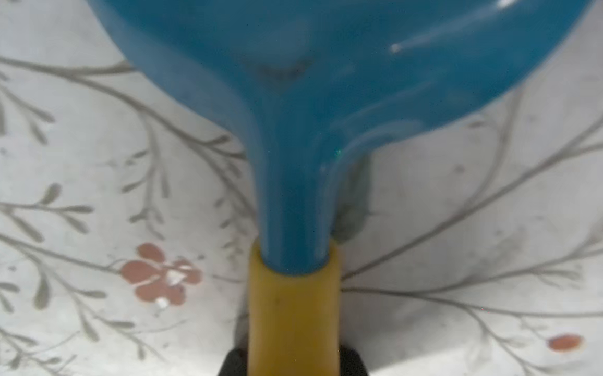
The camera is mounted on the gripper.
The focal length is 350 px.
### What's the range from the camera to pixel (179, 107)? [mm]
Roughly 74 mm.

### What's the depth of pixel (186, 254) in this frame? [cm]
That's 8.9 cm.

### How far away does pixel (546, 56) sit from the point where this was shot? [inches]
About 2.6 in.

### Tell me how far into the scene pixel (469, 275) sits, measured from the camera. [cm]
About 8.7 cm from the camera.

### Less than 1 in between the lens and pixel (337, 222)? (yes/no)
No

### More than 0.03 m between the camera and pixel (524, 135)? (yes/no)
Yes

